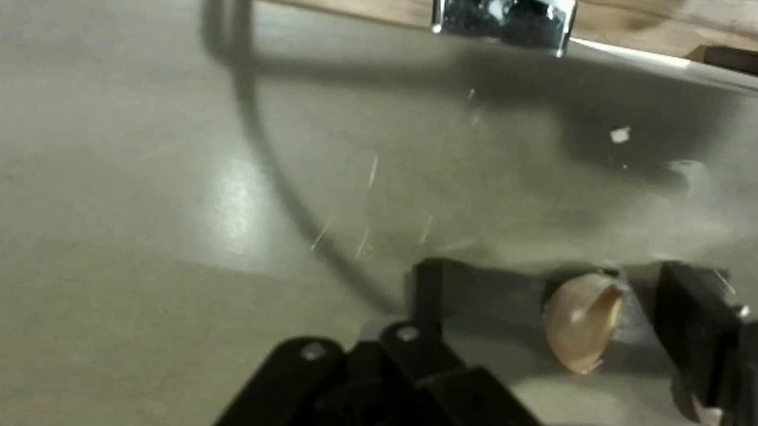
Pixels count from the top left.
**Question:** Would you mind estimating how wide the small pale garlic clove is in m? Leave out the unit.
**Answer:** 0.020

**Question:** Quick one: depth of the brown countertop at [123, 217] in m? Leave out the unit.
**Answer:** 0.167

